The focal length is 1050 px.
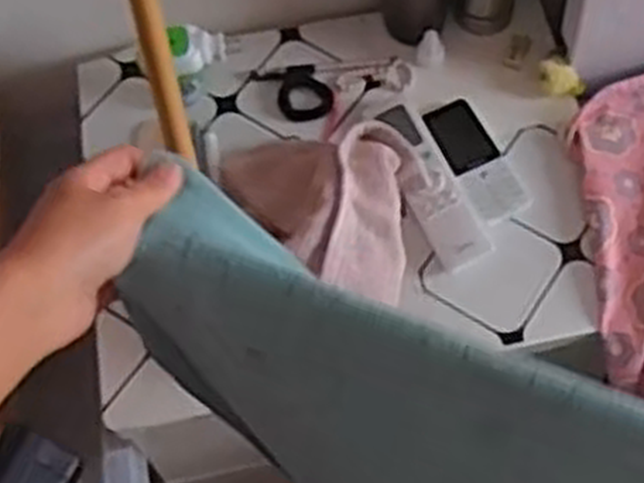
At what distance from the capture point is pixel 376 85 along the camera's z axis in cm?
103.2

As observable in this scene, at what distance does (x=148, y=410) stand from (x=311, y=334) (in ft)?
1.58

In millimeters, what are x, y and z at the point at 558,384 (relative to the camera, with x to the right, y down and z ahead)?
(99, 60, 435)

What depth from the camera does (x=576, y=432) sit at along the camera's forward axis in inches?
17.21

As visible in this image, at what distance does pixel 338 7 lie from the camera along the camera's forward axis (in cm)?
106.4

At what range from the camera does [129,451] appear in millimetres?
999

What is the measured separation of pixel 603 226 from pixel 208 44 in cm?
39.9

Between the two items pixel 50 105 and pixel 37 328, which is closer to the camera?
pixel 37 328

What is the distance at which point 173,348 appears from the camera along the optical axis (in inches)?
20.55

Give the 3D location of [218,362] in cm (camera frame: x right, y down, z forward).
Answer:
(-4.8, 5.6, 50.8)

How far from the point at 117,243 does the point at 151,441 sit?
62.7cm

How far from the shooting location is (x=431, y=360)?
0.46 m

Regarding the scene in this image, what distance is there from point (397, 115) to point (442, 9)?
0.426 feet

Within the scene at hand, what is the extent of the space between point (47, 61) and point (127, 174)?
612 millimetres

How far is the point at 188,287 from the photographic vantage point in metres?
0.50

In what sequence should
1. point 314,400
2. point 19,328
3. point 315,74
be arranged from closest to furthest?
point 19,328 → point 314,400 → point 315,74

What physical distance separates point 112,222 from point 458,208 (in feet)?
1.72

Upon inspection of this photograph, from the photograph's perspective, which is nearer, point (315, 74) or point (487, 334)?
point (487, 334)

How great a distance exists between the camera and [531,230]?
955 mm

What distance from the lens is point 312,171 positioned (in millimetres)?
946

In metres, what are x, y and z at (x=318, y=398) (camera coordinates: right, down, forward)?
(-0.001, 0.072, 0.496)

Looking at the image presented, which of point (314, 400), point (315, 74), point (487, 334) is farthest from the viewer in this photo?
point (315, 74)
